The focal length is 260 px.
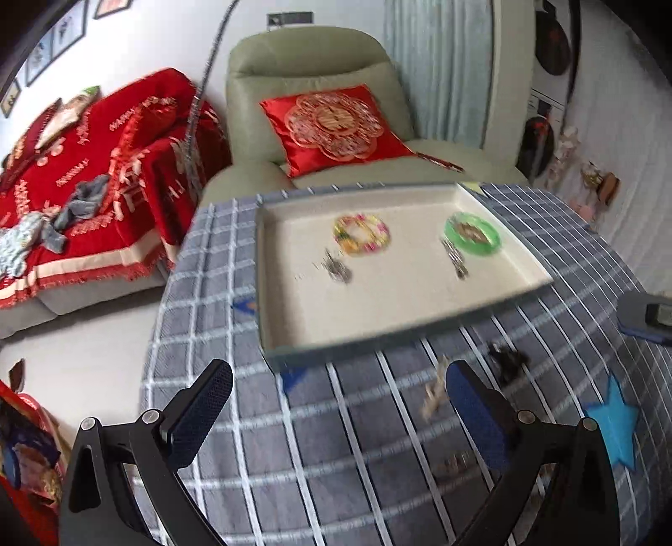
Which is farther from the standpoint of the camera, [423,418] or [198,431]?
[423,418]

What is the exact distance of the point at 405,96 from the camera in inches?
40.98

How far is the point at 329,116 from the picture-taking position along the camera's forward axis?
2.311 ft

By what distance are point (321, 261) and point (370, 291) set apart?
6.4cm

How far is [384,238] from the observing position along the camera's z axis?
28.1 cm

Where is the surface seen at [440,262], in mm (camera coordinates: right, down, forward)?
(108, -26, 262)

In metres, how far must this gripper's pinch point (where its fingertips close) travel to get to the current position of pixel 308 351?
0.039

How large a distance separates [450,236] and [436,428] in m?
0.215

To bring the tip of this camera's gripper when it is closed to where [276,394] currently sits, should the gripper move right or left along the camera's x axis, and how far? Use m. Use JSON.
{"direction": "left", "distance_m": 0.045}

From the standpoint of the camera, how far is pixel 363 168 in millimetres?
687

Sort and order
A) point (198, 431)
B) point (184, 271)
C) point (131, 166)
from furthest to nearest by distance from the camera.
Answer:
point (131, 166) > point (184, 271) > point (198, 431)

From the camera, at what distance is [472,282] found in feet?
0.796

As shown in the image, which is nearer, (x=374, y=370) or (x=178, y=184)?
(x=374, y=370)

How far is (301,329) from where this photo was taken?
20.9 centimetres

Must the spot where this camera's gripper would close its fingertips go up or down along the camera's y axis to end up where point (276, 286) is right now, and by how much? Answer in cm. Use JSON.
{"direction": "up", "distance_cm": 3.6}

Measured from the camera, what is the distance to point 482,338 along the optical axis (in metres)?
0.199

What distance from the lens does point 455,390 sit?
0.096 metres

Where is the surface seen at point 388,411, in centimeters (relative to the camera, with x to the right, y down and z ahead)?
(3.4, 8.7, 16.3)

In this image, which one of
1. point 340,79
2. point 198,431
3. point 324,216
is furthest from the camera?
point 340,79

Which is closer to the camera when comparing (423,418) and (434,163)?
(423,418)

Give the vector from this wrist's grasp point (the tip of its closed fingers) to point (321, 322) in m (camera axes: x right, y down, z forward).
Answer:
(-0.014, -0.005, 0.083)

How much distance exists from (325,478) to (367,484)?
0.090 ft

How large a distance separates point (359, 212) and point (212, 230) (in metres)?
0.202

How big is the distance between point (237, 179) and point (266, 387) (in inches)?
21.82

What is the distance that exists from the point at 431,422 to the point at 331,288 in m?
0.143

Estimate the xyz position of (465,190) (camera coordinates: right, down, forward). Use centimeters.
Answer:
(18.5, -14.2, 32.8)

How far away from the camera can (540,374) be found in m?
0.168
